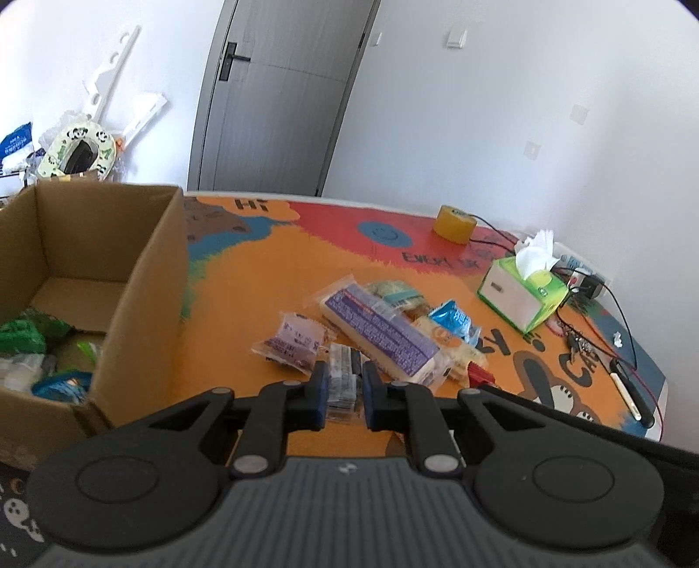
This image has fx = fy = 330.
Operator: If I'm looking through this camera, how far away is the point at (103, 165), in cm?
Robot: 112.7
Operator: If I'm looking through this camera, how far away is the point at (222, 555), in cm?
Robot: 3.4
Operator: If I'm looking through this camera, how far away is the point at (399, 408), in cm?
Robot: 9.9
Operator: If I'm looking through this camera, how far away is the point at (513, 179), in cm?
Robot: 87.3
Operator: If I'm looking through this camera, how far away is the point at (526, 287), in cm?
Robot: 37.5
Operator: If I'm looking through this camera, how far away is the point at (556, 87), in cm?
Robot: 66.7
